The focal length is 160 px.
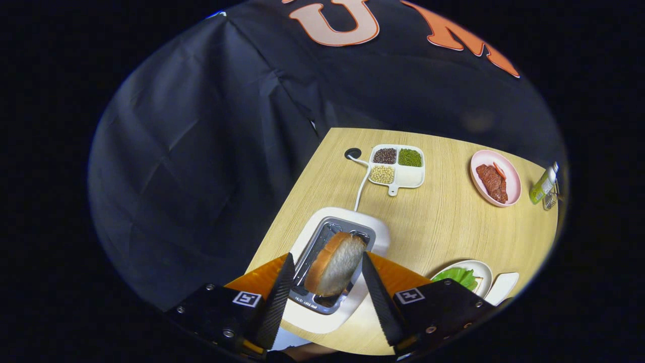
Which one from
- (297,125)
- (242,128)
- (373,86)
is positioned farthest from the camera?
(297,125)

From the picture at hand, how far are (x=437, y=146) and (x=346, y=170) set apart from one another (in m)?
0.318

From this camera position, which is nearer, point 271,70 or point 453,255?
point 453,255

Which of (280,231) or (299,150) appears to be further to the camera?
(299,150)

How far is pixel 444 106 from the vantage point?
1.350 ft

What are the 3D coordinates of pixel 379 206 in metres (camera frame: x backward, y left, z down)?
(-0.393, -0.129, 0.052)

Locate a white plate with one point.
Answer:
(485, 271)

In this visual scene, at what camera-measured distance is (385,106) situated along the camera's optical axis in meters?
0.586

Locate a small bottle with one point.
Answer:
[543, 185]

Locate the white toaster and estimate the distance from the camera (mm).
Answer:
(375, 227), 198 mm

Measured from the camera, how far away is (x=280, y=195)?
0.987 meters

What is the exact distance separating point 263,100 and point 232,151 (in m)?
0.331

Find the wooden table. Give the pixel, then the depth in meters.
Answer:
(439,222), 0.313 meters

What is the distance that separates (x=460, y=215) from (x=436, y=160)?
0.663 ft

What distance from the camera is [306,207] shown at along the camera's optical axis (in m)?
0.465

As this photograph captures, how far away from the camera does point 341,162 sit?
1.734ft

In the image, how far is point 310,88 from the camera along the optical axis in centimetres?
69.0

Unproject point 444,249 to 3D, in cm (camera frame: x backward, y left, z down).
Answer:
(-27.1, -25.7, 15.4)

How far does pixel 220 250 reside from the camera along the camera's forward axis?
2.211 feet

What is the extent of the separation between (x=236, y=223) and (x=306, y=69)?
95.9 cm

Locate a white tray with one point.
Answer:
(504,286)

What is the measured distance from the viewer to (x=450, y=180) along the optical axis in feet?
1.172
